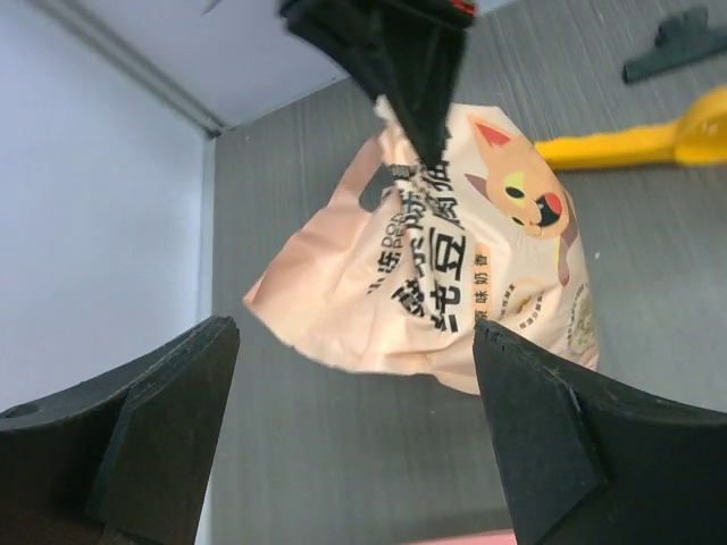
Operator: For the black clip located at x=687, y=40 to come early in a sideways sweep across the picture, which side should the sweep start on, left or right?
Robot: right
Operator: If this image were split down the middle into two tiles, which tile would hold the black clip, right or left?
Robot: right
